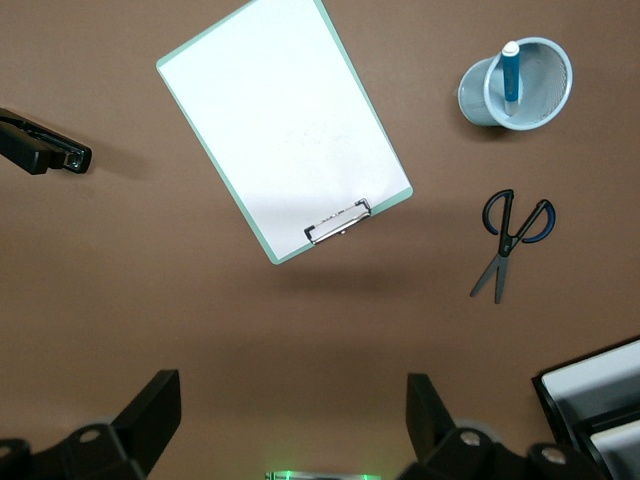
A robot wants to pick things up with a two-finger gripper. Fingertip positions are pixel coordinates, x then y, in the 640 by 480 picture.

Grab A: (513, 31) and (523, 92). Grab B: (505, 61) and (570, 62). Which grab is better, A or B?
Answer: A

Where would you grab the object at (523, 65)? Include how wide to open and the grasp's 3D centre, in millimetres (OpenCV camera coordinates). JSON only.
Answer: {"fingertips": [[492, 44], [496, 133]], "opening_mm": 90, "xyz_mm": [182, -160, 405]}

